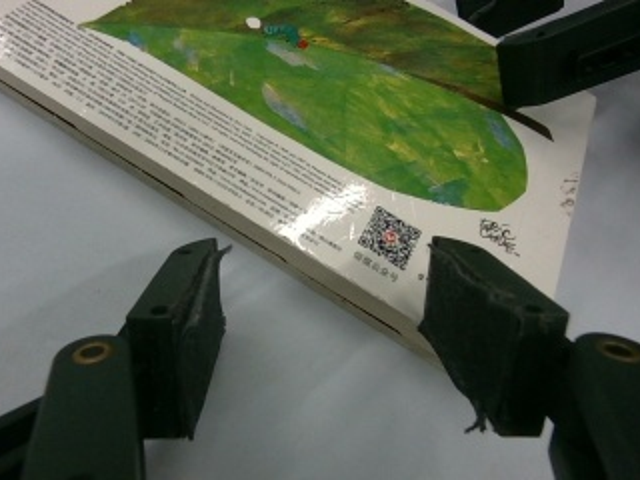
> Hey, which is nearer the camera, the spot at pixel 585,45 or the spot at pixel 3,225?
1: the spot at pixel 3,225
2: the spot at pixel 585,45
1: the spot at pixel 3,225
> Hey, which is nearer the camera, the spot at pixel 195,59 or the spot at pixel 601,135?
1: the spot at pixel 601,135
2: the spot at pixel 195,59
2: the spot at pixel 195,59
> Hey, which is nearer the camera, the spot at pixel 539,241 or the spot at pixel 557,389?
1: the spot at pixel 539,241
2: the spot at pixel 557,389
2: the spot at pixel 557,389
